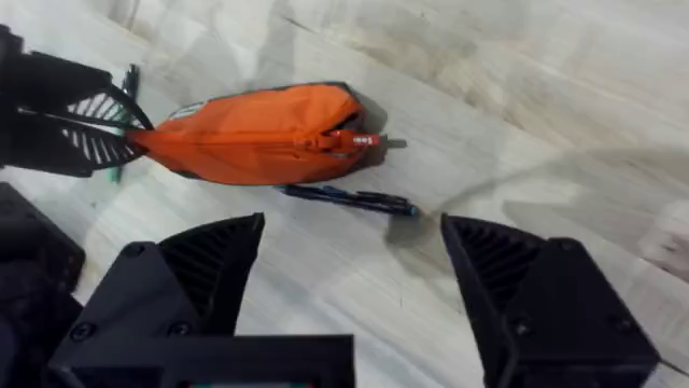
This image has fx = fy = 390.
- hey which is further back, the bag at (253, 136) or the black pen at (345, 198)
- The black pen is further.
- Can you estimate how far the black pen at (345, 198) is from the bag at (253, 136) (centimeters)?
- Somewhere around 10.8 centimeters.
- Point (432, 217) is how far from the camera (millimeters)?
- Approximately 347 millimeters.
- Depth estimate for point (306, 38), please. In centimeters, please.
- About 38.5 centimeters from the camera.
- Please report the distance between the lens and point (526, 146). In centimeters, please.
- About 31.5 centimeters.
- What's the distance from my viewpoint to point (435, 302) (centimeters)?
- The depth is 35.0 centimeters.
